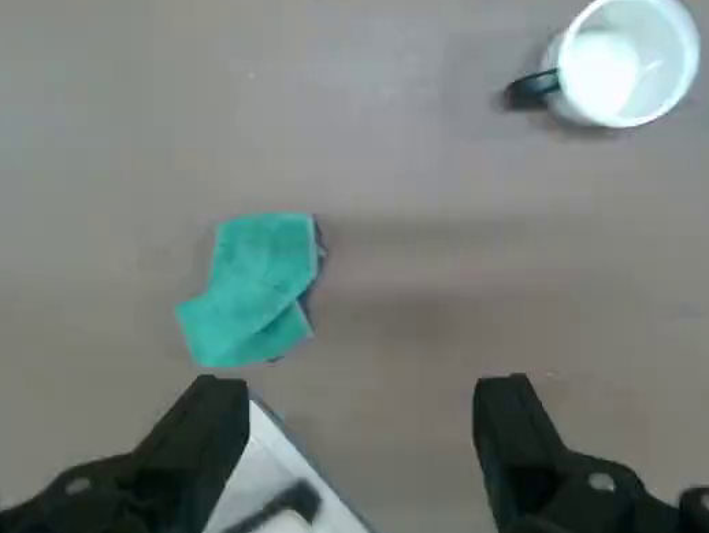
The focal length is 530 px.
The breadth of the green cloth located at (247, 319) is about 10 cm.
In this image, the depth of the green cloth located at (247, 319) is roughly 45 cm.
